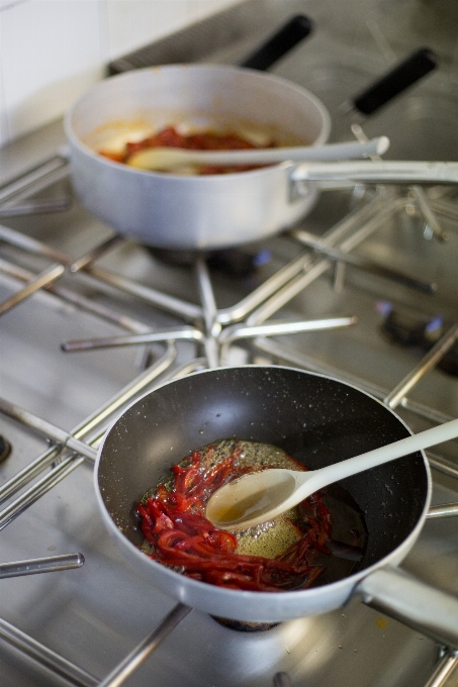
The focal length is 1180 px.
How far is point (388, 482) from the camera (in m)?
0.912
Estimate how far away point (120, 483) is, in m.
0.903
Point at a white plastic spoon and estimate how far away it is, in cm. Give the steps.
Pixel: (255, 155)
Opposite edges: (127, 161), (388, 146)
Span in pixels = √((388 − 127)² + (161 − 146)²) = 261 px
Actual span ≈ 25.5 cm
Depth = focal length × actual span ÷ span in pixels = 1180 × 25.5 ÷ 261 = 115.3 cm
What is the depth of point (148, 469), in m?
0.929
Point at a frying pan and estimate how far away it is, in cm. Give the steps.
Pixel: (286, 426)
Opposite edges: (98, 454), (429, 490)
Span in pixels = √((429 − 98)² + (490 − 454)²) = 333 px
Actual span ≈ 26.5 cm
Depth = focal length × actual span ÷ span in pixels = 1180 × 26.5 ÷ 333 = 93.9 cm
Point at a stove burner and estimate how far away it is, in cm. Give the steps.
Pixel: (217, 260)
Opposite edges: (150, 252), (268, 262)
Span in pixels = √((268 − 150)² + (262 − 252)²) = 118 px
Actual span ≈ 12.4 cm
Depth = focal length × actual span ÷ span in pixels = 1180 × 12.4 ÷ 118 = 124.0 cm
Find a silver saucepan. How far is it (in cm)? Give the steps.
Pixel: (191, 194)
Opposite edges: (72, 156), (327, 139)
Span in pixels = √((327 − 72)² + (156 − 139)²) = 256 px
Actual span ≈ 24.8 cm
Depth = focal length × actual span ÷ span in pixels = 1180 × 24.8 ÷ 256 = 114.3 cm
